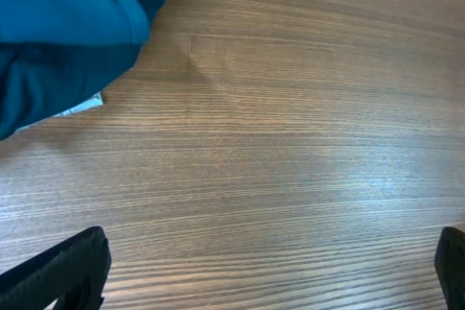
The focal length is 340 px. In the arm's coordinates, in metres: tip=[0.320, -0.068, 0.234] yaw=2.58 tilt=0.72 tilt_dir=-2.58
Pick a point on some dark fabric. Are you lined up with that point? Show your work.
Dark fabric: pixel (10, 82)
Where the gripper would land if lowered straight down: (180, 203)
Gap right in the image ~ -0.121 m
Gap up in the image ~ 0.081 m
Image right, in the arm's axes = (cos(yaw), sin(yaw)) = (cos(2.58), sin(2.58)) = (-0.846, 0.533)
Image up, in the arm's axes = (-sin(yaw), cos(yaw)) = (-0.533, -0.846)
Move = gap right * image right + gap up * image up = -0.121 * (-0.846, 0.533) + 0.081 * (-0.533, -0.846) = (0.059, -0.133) m
Goal = tip + move = (0.320, -0.068) + (0.059, -0.133) = (0.379, -0.201) m
Distance to move = sqrt(0.059**2 + (-0.133)**2) = 0.145 m
Lined up (within 0.02 m)? 0.145 >= 0.02, so no
